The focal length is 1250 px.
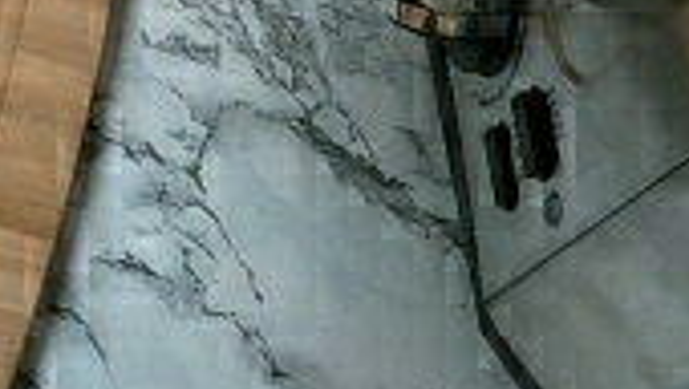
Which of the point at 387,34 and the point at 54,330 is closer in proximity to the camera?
the point at 54,330

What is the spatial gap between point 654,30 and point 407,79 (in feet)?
0.37

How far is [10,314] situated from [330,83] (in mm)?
93

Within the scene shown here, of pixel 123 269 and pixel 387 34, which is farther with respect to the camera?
pixel 387 34

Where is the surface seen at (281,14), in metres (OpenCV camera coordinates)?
(-0.014, -0.042, 0.287)

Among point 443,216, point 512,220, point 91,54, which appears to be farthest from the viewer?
point 443,216

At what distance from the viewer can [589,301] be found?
0.21 m

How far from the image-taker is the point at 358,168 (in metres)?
0.28

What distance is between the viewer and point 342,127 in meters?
0.28

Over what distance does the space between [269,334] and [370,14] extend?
0.267 feet

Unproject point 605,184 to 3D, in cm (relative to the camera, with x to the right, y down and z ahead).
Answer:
(4.1, -0.2, 19.8)

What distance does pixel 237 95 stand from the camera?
277 mm

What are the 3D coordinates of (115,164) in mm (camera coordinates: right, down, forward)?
(-49, -6, 264)

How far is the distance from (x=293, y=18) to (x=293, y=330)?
0.07 m

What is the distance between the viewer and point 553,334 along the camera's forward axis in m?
0.22

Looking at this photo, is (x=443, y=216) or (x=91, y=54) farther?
(x=443, y=216)

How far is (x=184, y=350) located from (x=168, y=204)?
0.03m

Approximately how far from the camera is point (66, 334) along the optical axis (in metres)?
0.25

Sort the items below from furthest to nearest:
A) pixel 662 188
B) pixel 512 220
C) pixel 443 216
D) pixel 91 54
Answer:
pixel 443 216, pixel 91 54, pixel 512 220, pixel 662 188

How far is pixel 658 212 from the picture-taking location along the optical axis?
18.6 centimetres

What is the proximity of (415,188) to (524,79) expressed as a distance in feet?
0.21

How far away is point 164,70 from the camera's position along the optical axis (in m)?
0.27

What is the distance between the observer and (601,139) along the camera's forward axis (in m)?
0.20
